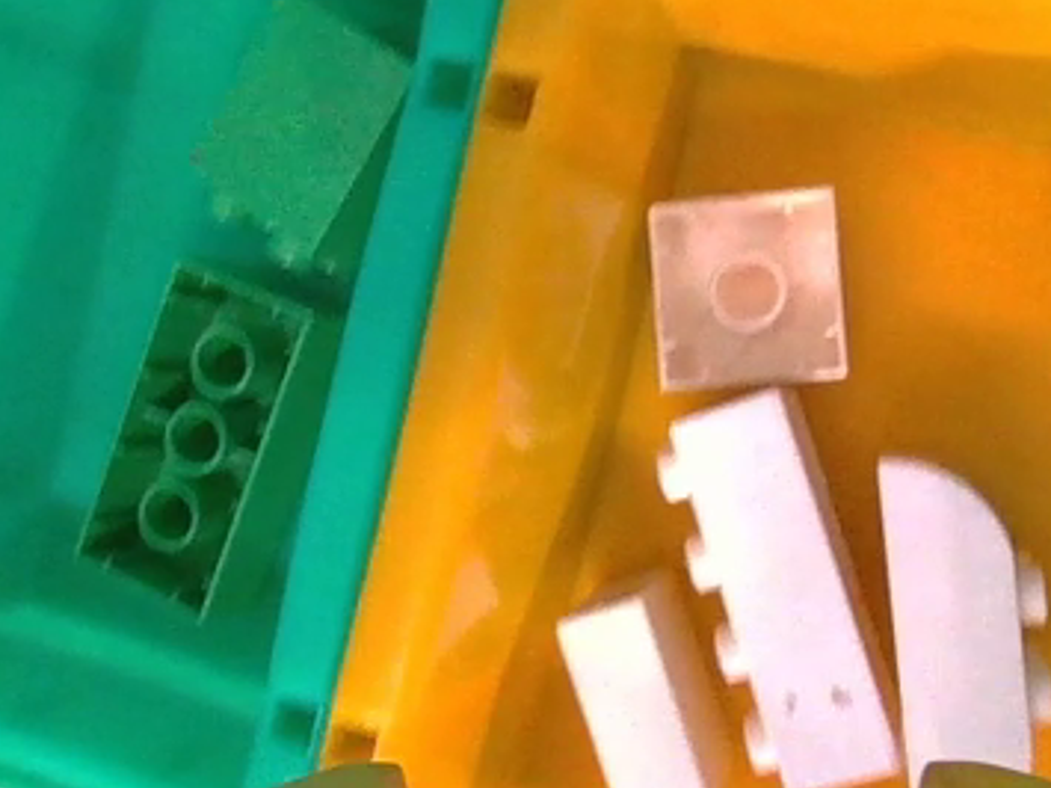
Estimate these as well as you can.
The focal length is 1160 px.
Operator: If a loop walks image rows from top to bottom, which of the white lego at <768, 549> or the green lego at <294, 158> does it hit first?
Robot: The green lego.
Operator: Would pushing the green lego at <294, 158> toward the white lego at <768, 549> send it rightward in this image?
Robot: Yes.
Operator: Sweeping the gripper from the image's left edge toward its right edge, which object does it meet first, the green lego at <294, 158> or the white lego at <768, 549>?
Robot: The green lego.
